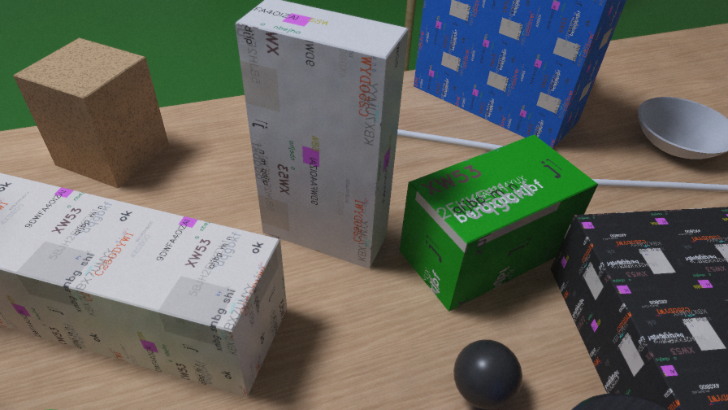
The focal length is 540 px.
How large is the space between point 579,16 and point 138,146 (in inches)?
14.81

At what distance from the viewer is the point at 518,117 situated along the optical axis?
51.2 centimetres

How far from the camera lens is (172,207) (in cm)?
43.4

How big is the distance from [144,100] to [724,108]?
1.910ft

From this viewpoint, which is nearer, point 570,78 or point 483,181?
point 483,181

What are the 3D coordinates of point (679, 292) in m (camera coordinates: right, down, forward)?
(0.188, 0.052, 0.318)

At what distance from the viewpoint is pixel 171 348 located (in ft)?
1.00

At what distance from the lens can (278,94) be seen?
31.9 centimetres

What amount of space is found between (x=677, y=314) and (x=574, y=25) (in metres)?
0.24

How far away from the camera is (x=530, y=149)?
15.36 inches

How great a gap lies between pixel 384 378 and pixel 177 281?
13.9cm

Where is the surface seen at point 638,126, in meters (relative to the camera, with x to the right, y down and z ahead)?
(0.278, -0.079, 0.542)

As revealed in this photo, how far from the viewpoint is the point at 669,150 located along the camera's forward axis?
1.620ft

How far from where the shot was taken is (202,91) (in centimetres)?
186.3

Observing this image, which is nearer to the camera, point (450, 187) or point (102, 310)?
point (102, 310)

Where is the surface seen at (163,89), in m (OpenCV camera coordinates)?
(-0.696, -0.399, 1.860)

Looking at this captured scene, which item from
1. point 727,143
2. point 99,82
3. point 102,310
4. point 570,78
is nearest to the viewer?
point 102,310

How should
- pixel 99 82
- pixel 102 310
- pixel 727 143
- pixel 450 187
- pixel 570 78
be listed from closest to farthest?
pixel 102 310 → pixel 450 187 → pixel 99 82 → pixel 570 78 → pixel 727 143

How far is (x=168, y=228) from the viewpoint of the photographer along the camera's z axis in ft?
1.05

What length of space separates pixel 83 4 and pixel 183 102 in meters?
0.92

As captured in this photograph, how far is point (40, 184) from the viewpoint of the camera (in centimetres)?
34.2

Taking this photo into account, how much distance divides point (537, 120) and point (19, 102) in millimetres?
1840

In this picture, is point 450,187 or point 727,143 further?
point 727,143
